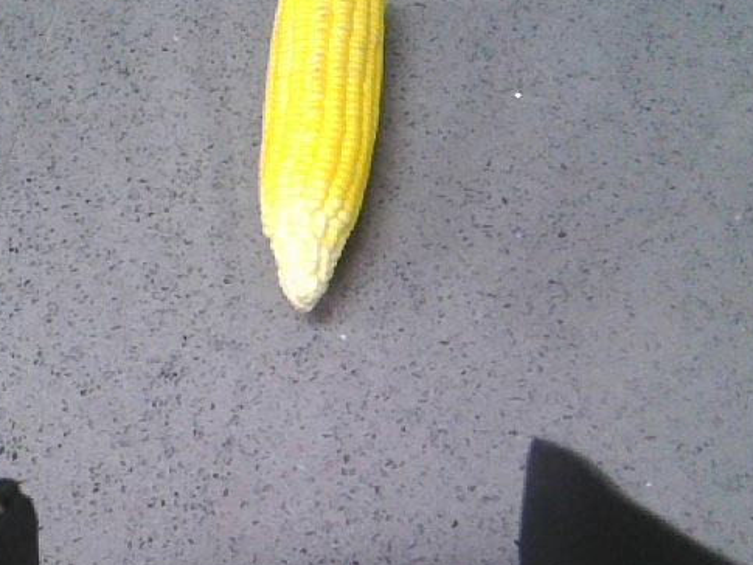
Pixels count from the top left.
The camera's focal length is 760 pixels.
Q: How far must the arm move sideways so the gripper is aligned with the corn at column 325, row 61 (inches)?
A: right: 0.7 inches
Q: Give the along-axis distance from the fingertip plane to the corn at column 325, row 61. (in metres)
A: 0.224 metres
